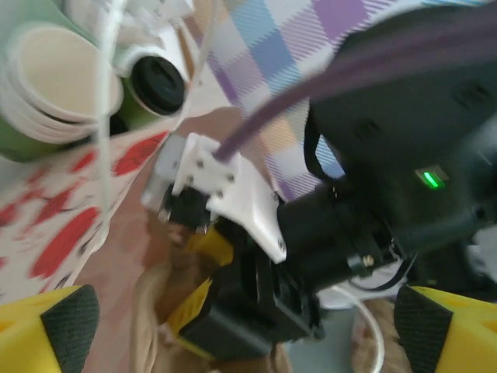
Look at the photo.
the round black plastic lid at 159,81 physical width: 0.08 m
